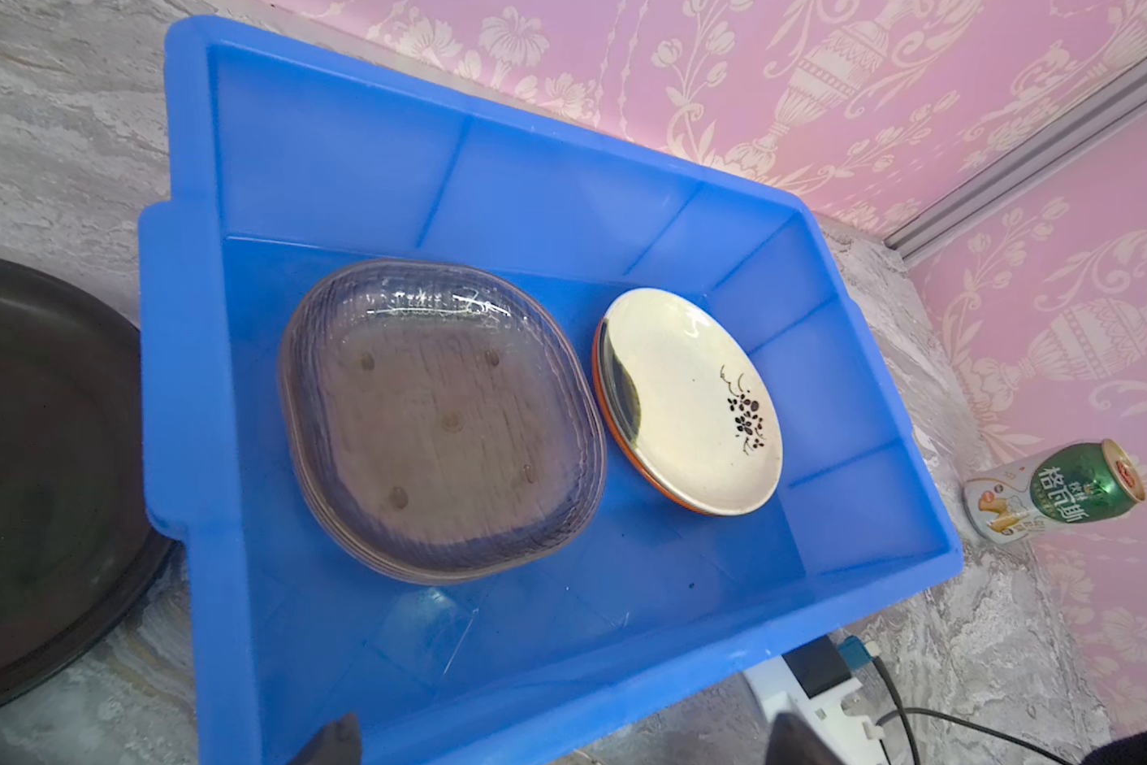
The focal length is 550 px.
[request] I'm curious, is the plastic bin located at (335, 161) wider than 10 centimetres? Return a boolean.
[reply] True
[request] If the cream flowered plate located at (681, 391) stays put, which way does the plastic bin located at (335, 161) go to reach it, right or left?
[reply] Right
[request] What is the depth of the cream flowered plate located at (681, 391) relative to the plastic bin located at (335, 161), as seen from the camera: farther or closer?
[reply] Farther
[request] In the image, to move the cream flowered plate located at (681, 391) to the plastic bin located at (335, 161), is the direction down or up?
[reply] Up
